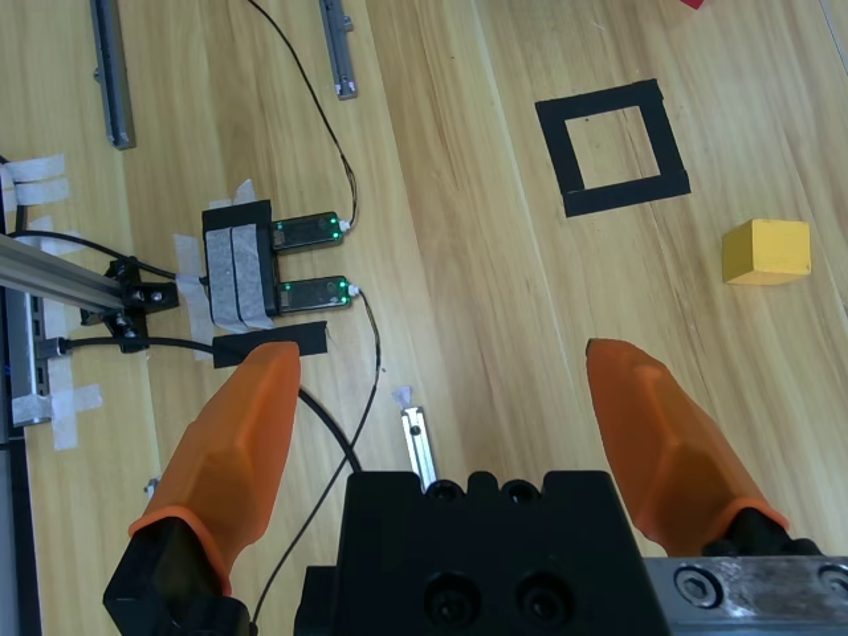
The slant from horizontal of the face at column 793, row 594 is 46 degrees.
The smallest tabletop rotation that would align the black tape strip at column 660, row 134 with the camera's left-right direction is 77 degrees.
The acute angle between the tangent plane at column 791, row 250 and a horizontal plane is 1 degree.
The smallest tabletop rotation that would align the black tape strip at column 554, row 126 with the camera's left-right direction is 76 degrees.
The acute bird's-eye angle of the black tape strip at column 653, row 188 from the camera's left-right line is 12 degrees.
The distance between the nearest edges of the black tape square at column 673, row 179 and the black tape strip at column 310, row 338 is 20.7 centimetres.
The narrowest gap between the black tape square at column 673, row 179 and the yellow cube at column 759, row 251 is 4.5 centimetres.
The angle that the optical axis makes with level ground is 80 degrees.
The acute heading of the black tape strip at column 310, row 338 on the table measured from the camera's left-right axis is 8 degrees.
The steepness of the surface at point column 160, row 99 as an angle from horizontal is 0 degrees.
